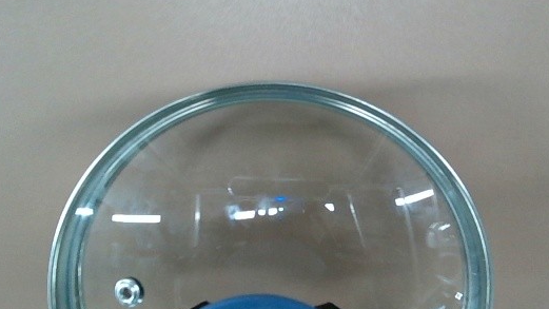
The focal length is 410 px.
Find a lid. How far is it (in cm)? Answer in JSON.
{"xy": [293, 191], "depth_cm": 22.5}
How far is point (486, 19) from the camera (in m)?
0.211
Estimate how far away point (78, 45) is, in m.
0.213
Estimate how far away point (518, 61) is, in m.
0.217
